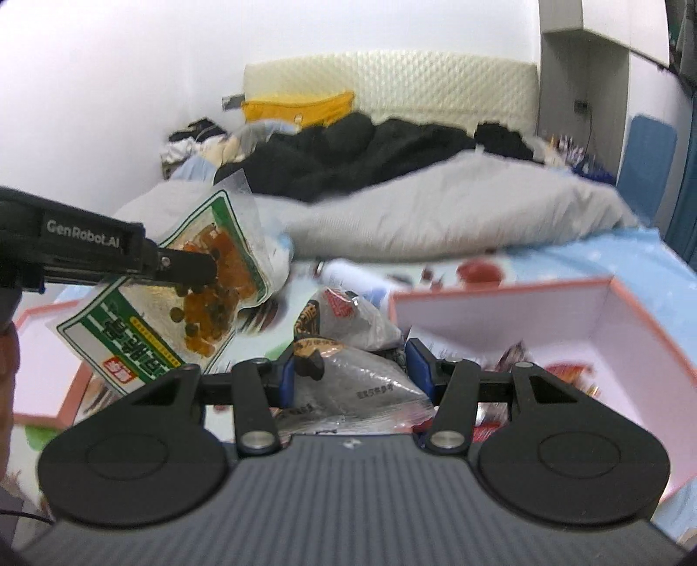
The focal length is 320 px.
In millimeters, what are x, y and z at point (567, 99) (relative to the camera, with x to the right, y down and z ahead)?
(1376, -1100, 1529)

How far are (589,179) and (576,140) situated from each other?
0.447 meters

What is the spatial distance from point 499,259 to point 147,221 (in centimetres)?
84.9

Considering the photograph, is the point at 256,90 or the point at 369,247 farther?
the point at 256,90

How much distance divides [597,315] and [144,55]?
85.69 inches

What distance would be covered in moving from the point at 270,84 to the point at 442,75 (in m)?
1.023

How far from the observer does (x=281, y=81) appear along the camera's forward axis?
1667mm

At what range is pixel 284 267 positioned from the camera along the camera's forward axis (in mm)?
533

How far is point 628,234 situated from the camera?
66.1cm

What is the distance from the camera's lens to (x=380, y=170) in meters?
0.784

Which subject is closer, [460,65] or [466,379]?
[466,379]

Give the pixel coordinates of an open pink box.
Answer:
(631, 322)

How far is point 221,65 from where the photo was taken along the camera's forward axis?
1679mm

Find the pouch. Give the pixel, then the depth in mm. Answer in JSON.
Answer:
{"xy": [174, 301], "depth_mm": 162}

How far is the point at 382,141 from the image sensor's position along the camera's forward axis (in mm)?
871

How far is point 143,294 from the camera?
14.3cm

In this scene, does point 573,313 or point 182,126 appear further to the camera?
point 182,126

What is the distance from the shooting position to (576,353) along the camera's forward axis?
391 millimetres

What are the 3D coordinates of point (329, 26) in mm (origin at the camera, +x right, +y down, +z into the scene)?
(-146, -1459, 1529)
